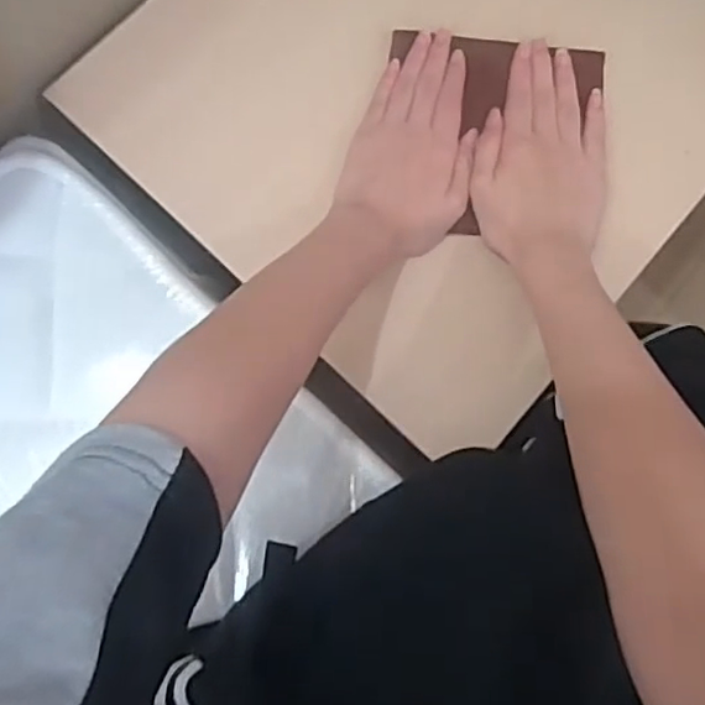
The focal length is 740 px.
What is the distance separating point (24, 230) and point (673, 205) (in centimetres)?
44.5

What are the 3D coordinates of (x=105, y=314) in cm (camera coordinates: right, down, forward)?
(-16.1, -2.9, 50.0)

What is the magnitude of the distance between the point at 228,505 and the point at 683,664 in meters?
0.168

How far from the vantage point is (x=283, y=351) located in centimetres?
35.3

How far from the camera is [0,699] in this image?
20.0 cm

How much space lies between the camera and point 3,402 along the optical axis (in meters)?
0.500

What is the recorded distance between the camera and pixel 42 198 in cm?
51.0

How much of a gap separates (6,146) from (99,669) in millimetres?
404

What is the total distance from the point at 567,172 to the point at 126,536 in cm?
34.9

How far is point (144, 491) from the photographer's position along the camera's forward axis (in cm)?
25.5

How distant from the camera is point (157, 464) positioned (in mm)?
262

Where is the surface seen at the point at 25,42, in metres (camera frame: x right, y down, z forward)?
(-0.217, -0.207, 0.473)

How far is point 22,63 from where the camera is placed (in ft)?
1.594

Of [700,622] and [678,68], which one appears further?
[678,68]

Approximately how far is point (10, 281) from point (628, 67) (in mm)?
461

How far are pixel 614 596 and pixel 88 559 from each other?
20.2cm

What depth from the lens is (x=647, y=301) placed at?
0.959 m

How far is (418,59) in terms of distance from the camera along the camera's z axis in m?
0.487

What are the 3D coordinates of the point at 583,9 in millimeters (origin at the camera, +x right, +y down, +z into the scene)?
(176, -261, 513)
